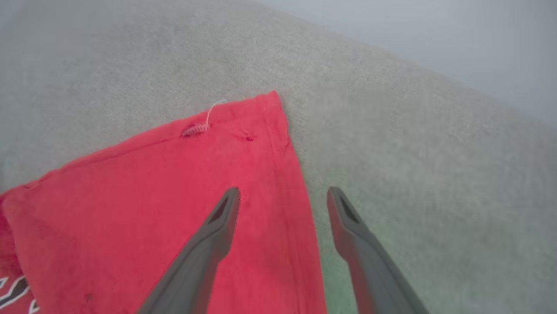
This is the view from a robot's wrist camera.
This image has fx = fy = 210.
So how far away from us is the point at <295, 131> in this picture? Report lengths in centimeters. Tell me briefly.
The estimated depth of the point at <295, 131> from the camera is 18.1 centimeters.
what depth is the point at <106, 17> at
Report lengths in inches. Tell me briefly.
The camera sees the point at <106, 17> at a depth of 11.1 inches.
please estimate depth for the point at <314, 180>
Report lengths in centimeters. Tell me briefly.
The depth of the point at <314, 180> is 16.4 centimeters.
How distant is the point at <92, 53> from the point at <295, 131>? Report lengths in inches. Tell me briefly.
The distance of the point at <295, 131> from the point at <92, 53> is about 10.7 inches.
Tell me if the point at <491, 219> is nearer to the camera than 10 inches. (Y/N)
Y.
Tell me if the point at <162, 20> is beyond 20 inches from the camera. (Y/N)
N.
